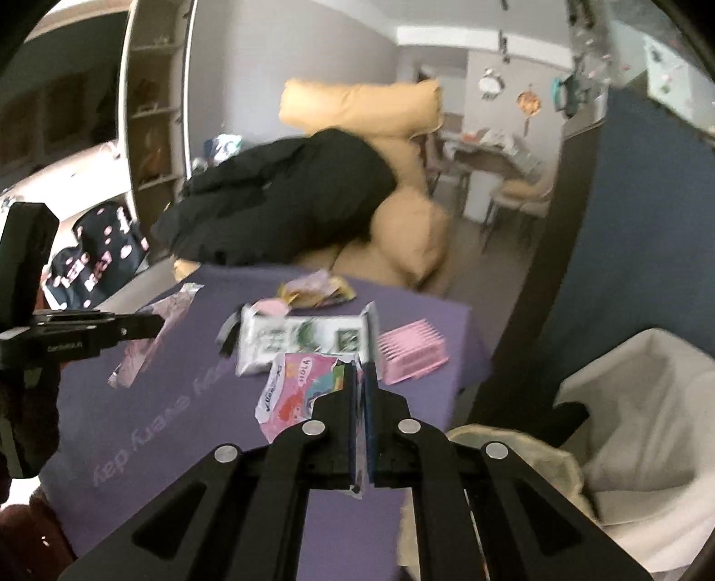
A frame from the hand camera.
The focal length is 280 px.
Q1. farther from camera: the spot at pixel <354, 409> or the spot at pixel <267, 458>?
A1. The spot at pixel <354, 409>

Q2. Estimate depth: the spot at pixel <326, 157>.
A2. Roughly 72.3cm

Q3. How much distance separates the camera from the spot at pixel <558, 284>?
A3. Roughly 32.2cm

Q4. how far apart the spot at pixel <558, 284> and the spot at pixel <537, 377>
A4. Roughly 15.5cm

